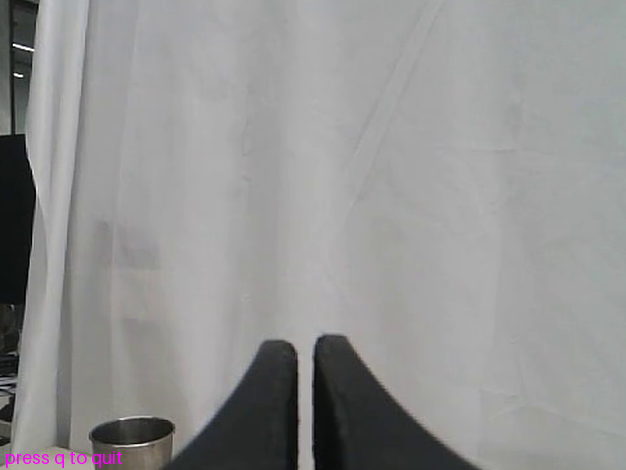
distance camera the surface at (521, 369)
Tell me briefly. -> Looks like 64.5 cm.
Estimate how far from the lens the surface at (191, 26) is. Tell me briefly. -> 88.4 cm or so.
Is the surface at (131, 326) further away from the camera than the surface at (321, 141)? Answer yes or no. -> yes
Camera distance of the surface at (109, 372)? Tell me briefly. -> Maybe 99.0 cm.
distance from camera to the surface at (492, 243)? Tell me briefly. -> Maybe 66.0 cm.
